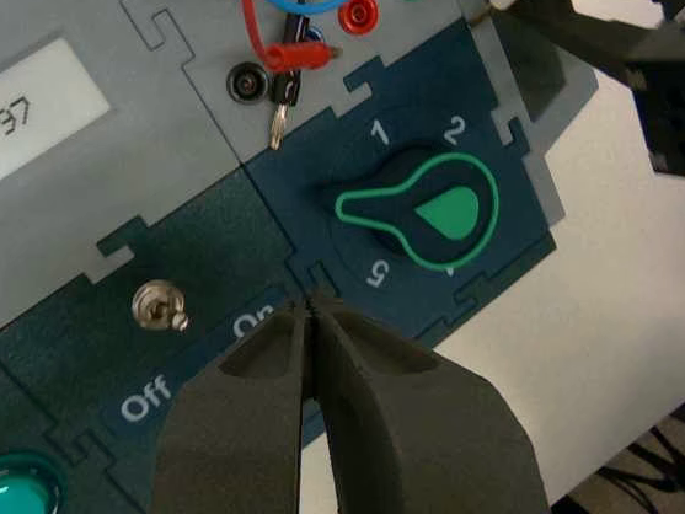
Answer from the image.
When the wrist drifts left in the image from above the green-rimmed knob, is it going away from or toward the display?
Toward.
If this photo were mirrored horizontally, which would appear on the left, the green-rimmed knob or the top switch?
The green-rimmed knob.
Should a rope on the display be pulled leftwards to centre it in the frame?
No.
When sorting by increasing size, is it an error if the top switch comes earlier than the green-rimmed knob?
No.
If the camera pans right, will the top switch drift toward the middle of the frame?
No.
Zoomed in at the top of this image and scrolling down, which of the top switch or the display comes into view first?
The display.
